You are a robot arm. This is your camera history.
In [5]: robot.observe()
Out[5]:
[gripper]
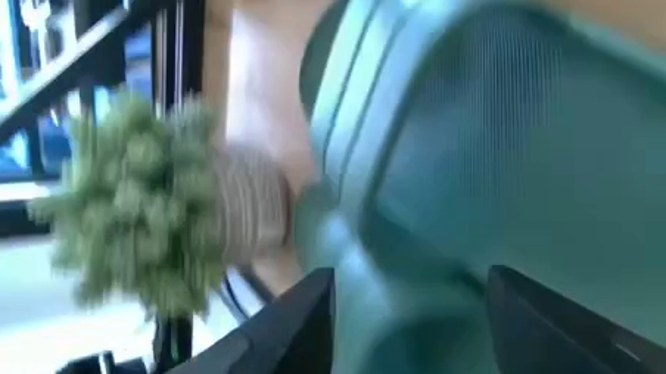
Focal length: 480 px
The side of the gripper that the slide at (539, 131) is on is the right.
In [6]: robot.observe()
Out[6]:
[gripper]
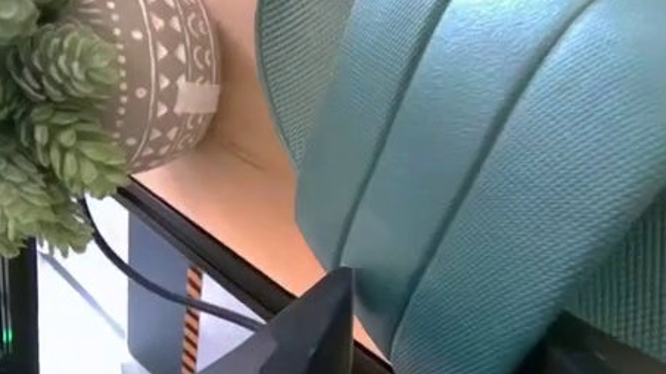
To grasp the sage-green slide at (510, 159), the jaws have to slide right.
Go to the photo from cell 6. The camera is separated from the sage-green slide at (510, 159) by seventy-six millimetres.
